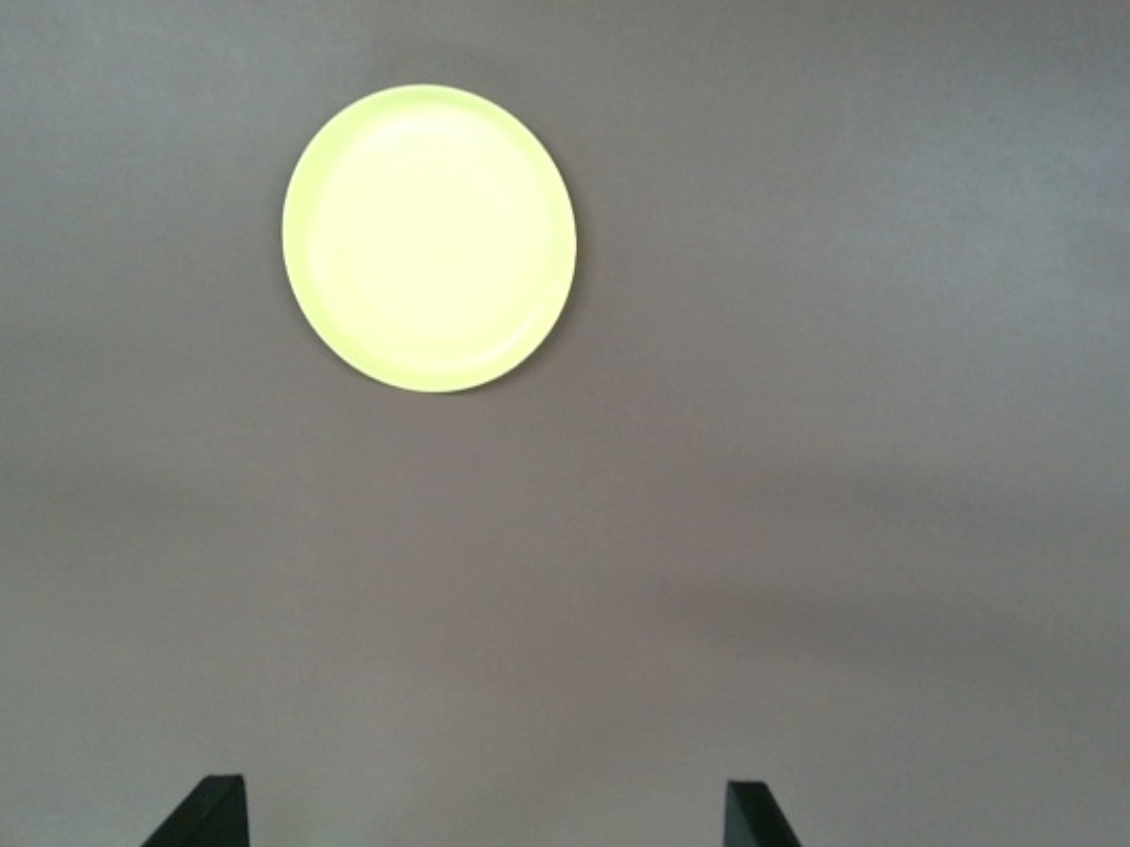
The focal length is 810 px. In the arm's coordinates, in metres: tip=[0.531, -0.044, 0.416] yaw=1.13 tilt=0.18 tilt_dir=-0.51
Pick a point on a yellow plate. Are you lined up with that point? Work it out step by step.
Yellow plate: at (428, 221)
Where the gripper would land: (533, 418)
Offset right in the image: about -0.065 m
Offset up in the image: about 0.131 m
Image right, in the arm's axes = (cos(yaw), sin(yaw)) = (cos(1.13), sin(1.13)) = (0.427, 0.904)
Image up, in the arm's axes = (-sin(yaw), cos(yaw)) = (-0.904, 0.427)
Move = offset right * image right + offset up * image up = -0.065 * (0.427, 0.904) + 0.131 * (-0.904, 0.427) = (-0.146, -0.003) m
New position = tip + move = (0.531, -0.044) + (-0.146, -0.003) = (0.385, -0.047) m
Length of the move = sqrt((-0.146)^2 + (-0.003)^2) = 0.146 m
Lined up (within 0.02 m)? 0.146 >= 0.02, so no
